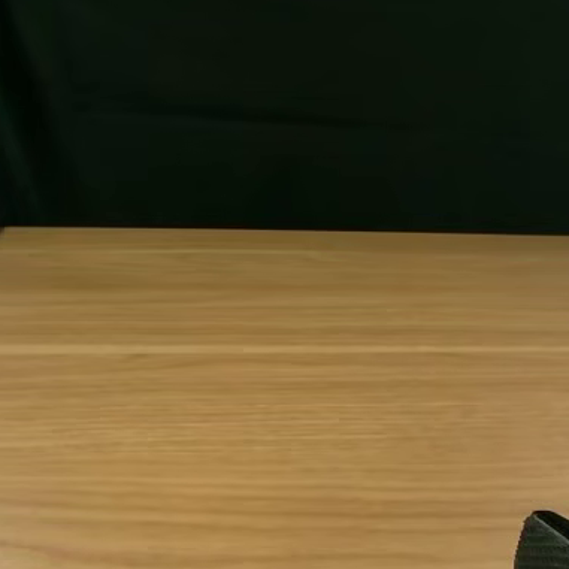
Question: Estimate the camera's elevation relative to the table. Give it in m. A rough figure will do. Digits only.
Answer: 0.23

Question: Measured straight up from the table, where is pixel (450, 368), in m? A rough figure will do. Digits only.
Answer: 0.00

